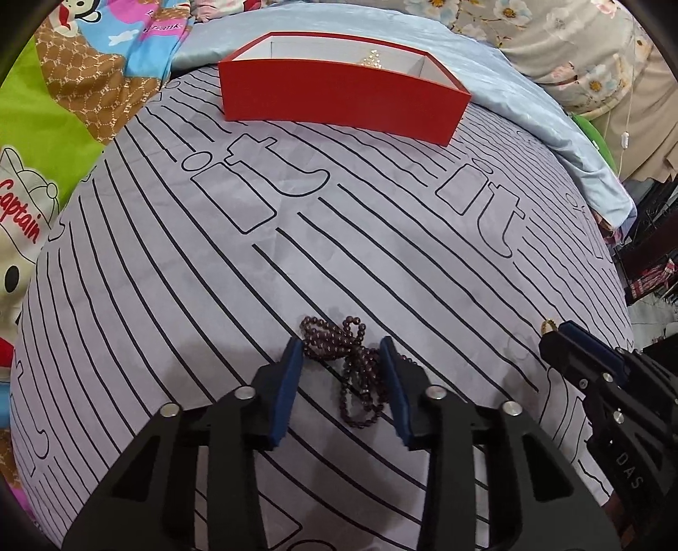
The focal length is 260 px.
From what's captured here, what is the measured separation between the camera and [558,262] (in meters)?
0.182

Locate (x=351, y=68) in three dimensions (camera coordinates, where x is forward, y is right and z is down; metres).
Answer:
(0.163, 0.010, -0.168)

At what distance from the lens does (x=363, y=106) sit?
19.7 centimetres

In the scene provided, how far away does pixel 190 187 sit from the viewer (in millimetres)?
161

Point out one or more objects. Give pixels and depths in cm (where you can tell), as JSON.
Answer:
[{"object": "dark maroon bead necklace", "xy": [354, 369]}, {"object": "red box", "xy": [343, 102], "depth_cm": 19.4}, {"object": "grey striped bedsheet", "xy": [297, 254], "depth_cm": 15.0}]

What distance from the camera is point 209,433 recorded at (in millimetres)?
62

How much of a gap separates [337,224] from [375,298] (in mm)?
54

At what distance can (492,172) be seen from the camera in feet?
0.719

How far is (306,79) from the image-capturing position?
0.174 meters

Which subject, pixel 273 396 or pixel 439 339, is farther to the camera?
pixel 439 339

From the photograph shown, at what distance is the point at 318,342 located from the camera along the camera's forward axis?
125mm

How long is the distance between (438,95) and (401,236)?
5.53 inches

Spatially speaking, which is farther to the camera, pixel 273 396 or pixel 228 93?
pixel 228 93

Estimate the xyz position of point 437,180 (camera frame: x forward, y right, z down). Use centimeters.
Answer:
(19.7, 8.3, -8.0)

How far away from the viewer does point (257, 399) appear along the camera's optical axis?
73mm

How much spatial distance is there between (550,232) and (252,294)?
276mm

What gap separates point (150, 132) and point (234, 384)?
0.851 ft

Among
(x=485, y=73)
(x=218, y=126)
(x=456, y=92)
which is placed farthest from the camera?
(x=485, y=73)
